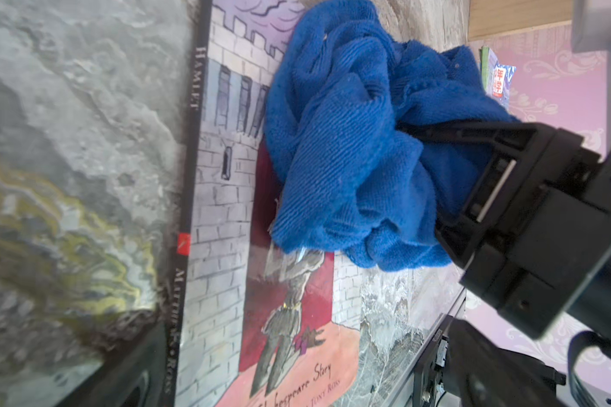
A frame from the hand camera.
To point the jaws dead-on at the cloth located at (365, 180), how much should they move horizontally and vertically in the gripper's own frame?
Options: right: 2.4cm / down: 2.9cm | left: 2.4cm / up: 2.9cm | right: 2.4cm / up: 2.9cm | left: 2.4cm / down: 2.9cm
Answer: right: 2.4cm / up: 2.9cm
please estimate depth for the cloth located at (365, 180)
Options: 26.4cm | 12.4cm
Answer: 12.4cm
